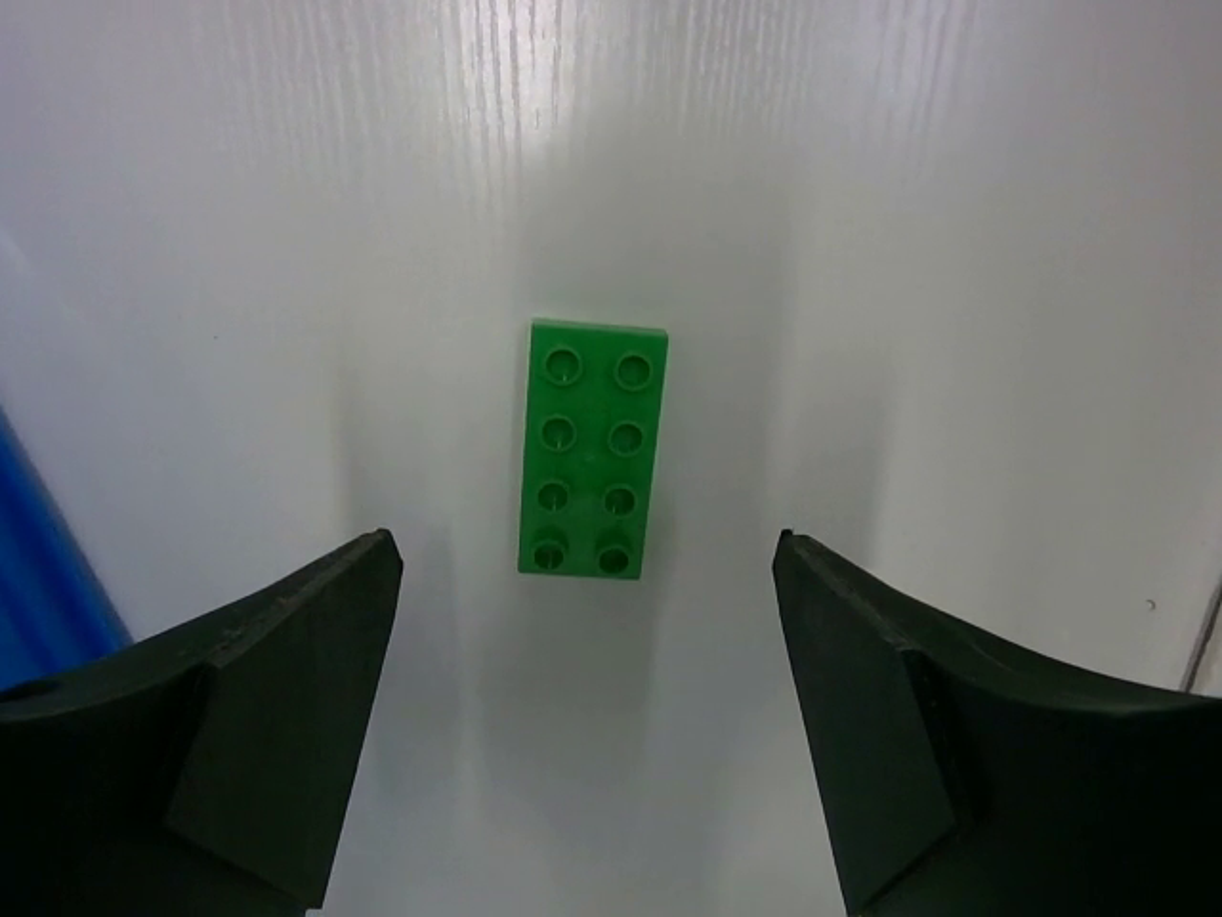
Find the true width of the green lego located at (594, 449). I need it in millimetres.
I'd estimate 31mm.
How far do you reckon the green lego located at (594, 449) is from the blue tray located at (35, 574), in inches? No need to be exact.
6in
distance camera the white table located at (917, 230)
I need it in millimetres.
It's roughly 172mm from the lens.
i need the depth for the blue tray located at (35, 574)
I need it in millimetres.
It's 184mm away.
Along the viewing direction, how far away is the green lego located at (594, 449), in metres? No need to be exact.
It's 0.18m away.
